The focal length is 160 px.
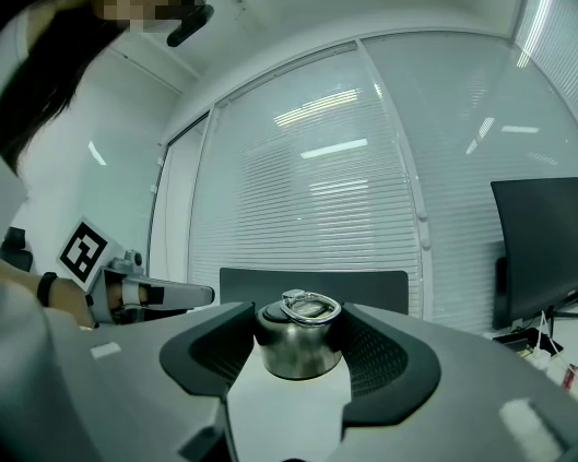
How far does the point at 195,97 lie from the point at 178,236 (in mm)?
1593

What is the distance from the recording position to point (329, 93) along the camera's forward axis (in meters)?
0.69

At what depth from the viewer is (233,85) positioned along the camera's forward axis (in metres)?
1.10

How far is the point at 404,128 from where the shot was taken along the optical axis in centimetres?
48.9

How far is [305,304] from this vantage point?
10.2cm

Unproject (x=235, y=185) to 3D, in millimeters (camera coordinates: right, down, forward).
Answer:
(-298, -252, 873)

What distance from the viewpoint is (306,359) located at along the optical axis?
0.09 metres

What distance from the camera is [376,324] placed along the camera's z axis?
2.79 inches

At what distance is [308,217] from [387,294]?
39.1 cm

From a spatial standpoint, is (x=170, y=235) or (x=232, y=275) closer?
(x=232, y=275)

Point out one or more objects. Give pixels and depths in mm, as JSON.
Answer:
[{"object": "metal lid", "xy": [297, 346], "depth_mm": 87}]

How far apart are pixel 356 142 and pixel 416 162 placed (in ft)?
0.82

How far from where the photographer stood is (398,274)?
425mm

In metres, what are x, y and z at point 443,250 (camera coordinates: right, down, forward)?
(0.486, 0.068, 0.398)

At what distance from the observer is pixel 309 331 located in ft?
0.29

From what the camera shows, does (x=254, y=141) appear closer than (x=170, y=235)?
Yes

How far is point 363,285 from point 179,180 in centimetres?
169.2

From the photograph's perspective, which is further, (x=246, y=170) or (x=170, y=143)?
(x=170, y=143)
